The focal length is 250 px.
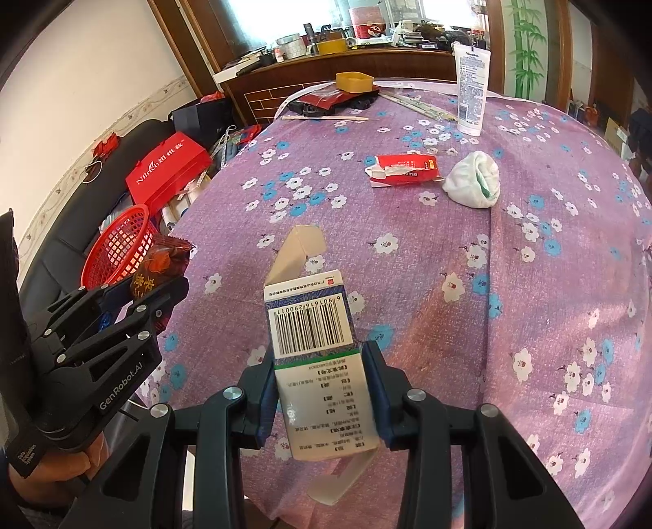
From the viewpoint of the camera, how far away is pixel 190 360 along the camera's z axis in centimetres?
21.5

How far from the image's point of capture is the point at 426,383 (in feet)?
0.532

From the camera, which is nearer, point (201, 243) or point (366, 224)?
point (366, 224)

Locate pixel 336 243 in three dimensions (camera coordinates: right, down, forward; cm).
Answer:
(1.5, -3.8, 25.1)

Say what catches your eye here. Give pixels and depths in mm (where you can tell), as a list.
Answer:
- white squeeze tube (471, 88)
- small white cardboard medicine box (318, 350): 94 mm

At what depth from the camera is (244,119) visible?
3.687ft

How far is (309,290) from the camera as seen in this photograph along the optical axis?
10.4cm

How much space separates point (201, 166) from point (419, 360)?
1.006 metres

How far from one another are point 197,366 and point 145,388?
0.277 ft

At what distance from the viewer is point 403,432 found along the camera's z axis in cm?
6.4

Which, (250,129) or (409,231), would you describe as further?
(250,129)

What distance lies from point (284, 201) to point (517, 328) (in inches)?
11.54

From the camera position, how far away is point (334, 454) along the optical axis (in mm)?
79

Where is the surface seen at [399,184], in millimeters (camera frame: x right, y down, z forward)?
(93, -116, 274)

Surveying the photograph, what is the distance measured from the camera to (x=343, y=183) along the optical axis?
0.983ft

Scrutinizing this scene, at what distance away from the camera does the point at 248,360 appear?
0.206 metres

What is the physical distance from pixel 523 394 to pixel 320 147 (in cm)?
41.2

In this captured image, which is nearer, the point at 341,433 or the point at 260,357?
the point at 341,433
